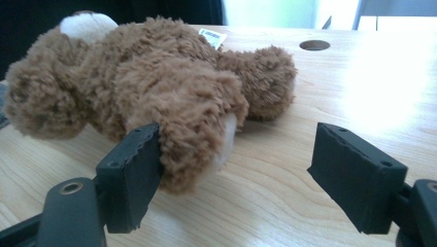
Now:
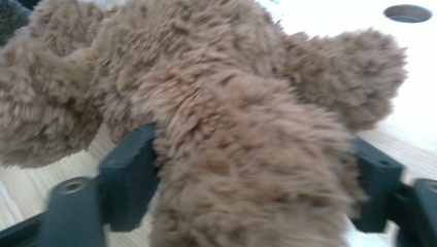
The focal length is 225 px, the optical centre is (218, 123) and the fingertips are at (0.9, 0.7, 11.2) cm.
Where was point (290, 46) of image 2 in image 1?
[219, 57]
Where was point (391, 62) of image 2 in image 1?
[282, 62]
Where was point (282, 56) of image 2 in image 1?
[214, 62]
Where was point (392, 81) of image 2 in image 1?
[284, 74]
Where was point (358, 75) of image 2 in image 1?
[262, 71]
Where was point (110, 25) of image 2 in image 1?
[99, 46]
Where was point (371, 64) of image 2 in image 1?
[269, 63]
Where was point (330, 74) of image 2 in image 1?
[245, 71]
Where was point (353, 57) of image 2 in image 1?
[258, 60]
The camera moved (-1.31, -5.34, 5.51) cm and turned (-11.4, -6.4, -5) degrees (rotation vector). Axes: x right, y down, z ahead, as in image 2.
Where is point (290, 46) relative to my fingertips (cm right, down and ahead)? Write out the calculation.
Match in image 1: (219, 57)
Lens distortion: small
Corrected for the turn = (219, 57) rotated by (11.4, 6.4, 5) degrees = (254, 5)
Shift in y = 5 - 46 = -41 px
Pixels from centre = 5 - 123 = -118 px
Depth = (focal length * move down - pixels from centre * move ahead) / shift = (225 * (-5.34) - (-118) * 5.51) / (-41) = (-1201.5 - (-650.18)) / (-41) = -551.32 / (-41) = 13.4 cm
Right of the camera = (x - centre x) * depth / focal length = (290 - 218) * 13.4 / 225 = 4.3 cm
Down from the camera = (y - centre y) * depth / focal length = (46 - 123) * 13.4 / 225 = -4.6 cm
From the fingertips = (right, down, depth) - fingertips = (4.3, -4.6, 13.4) - (0.9, 0.7, 11.2) = (3.4, -5.3, 2.2) cm
Between the fingers? no
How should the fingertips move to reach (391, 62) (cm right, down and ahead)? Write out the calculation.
Match in image 1: (282, 62)
Lens distortion: small
Corrected for the turn = (282, 62) rotated by (11.4, 6.4, 5) degrees = (324, 15)
Shift in x = 324 - 391 = -67 px
Pixels from centre = 324 - 218 = 106 px
Depth = (focal length * move right - pixels from centre * move ahead) / shift = (225 * (-1.31) - 106 * 5.51) / (-67) = (-294.75 - 584.06) / (-67) = -878.81 / (-67) = 13.1 cm
Right of the camera = (x - centre x) * depth / focal length = (391 - 218) * 13.1 / 225 = 10.1 cm
Down from the camera = (y - centre y) * depth / focal length = (62 - 123) * 13.1 / 225 = -3.6 cm
From the fingertips = (right, down, depth) - fingertips = (10.1, -3.6, 13.1) - (0.9, 0.7, 11.2) = (9.2, -4.3, 1.9) cm
Between the fingers? no
